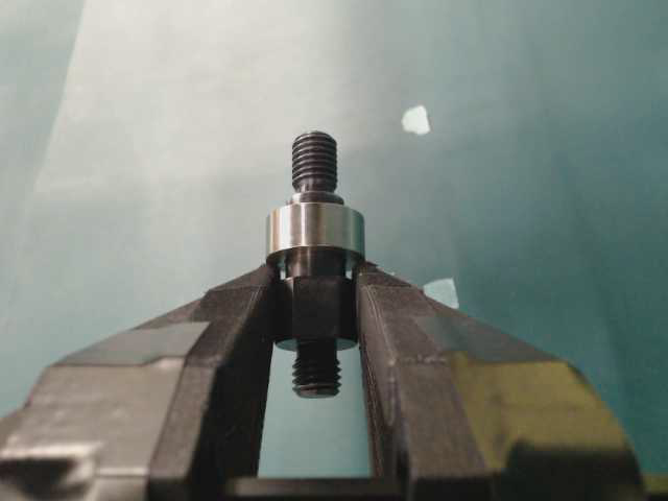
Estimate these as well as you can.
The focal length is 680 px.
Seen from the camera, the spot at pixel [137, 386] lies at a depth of 7.4 centimetres.
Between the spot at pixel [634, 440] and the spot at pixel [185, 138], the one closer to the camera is the spot at pixel [634, 440].
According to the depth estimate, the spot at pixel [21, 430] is 6.8 centimetres from the camera.
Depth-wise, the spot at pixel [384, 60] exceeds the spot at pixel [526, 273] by 7.4 centimetres.
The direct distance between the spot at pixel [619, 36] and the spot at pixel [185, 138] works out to 20.8 centimetres.
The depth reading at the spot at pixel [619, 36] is 31.1 centimetres.
